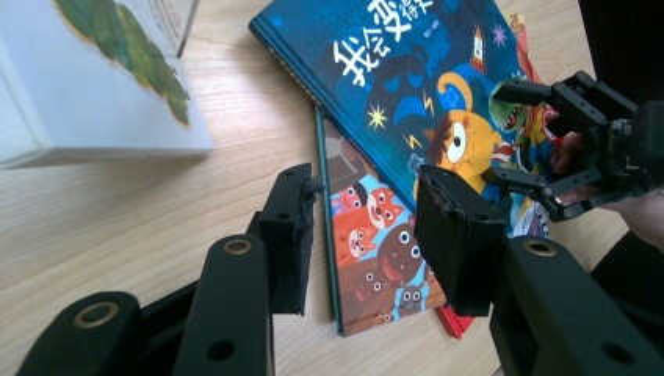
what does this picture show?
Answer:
a black gripper over a pile of illustrated children's books on a light wood surface, with another black gripper-like device and a hand at the right.
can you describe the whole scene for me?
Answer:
a few colorful children's books are piled on a light wooden surface, with a blue one on top showing cartoon creatures and chinese characters. a white object with a green leafy picture on it sits at the upper left. black gripper jaws reach in from the bottom, and a hand with another black gripper-like device is at the right by the books.
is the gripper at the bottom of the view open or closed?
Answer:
it's open
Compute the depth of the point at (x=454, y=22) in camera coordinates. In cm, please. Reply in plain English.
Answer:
The point at (x=454, y=22) lies at roughly 29.0cm from the camera.
